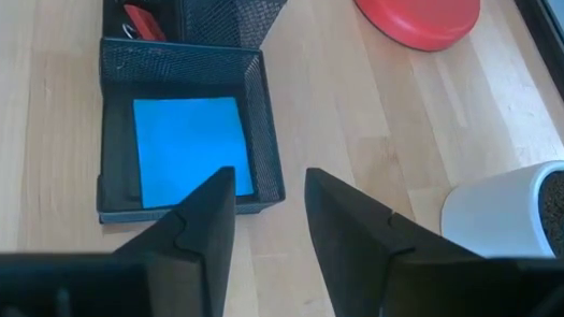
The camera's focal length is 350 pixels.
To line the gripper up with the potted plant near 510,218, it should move 17.3 cm to the right and 8.2 cm down.
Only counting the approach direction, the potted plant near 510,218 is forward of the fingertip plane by 10.4 cm.
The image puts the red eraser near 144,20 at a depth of 25.8 cm.
